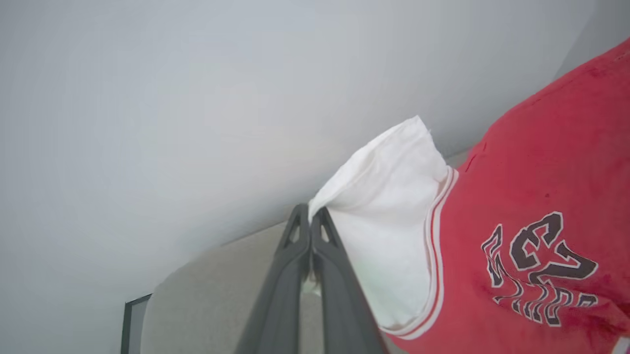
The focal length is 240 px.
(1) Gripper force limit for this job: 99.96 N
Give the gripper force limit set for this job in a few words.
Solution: 99.96 N
(2) I wonder if the spot at pixel (437, 109) is further away from the camera than the pale wall at pixel (197, 99).
Solution: Yep
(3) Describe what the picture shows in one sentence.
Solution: A dark two-fingered gripper pinches the white part of a red and white garment with dark lettering, in front of a pale wall and a grey-beige surface.
(4) How much distance separates the camera from the spot at pixel (488, 51)?
Solution: 40.2 cm
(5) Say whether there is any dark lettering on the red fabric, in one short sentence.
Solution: Yes, the red fabric has dark lettering outlined in white.
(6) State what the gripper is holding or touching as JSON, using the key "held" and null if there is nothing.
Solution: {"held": "white part of a red and white garment"}
